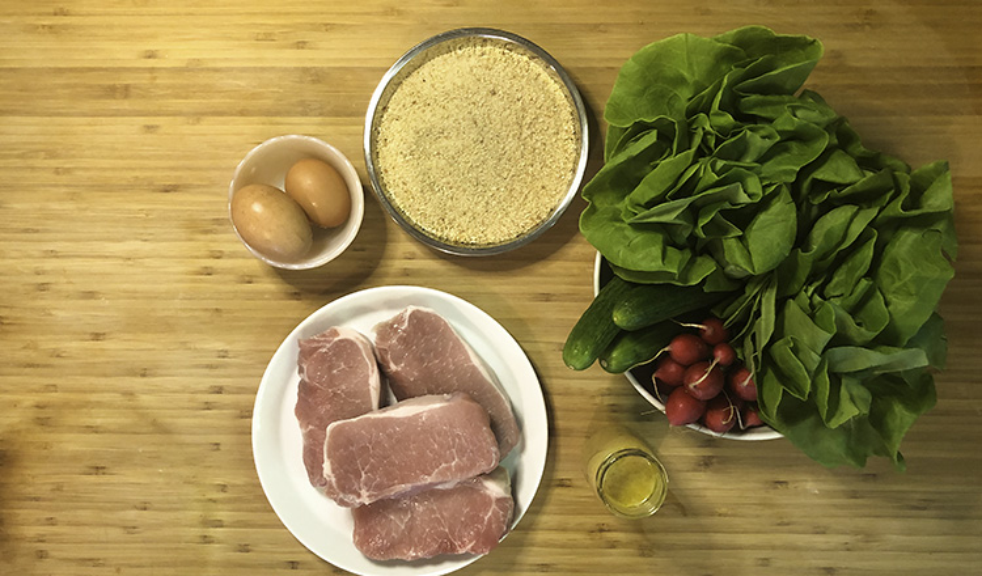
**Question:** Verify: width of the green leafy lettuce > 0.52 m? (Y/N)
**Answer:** N

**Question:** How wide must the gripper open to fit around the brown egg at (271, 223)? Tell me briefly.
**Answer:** Around 0.040 m across.

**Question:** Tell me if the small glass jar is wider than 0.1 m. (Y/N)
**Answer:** N

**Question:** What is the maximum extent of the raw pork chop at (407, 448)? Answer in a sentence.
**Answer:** I'd say 0.116 m.

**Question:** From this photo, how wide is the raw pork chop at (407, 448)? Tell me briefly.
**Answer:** Roughly 0.061 m.

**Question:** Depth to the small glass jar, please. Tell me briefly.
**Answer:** Close to 0.702 m.

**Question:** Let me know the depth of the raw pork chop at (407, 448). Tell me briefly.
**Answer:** Approximately 0.702 m.

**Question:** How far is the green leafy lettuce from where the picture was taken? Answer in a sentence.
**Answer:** It's about 0.590 m away.

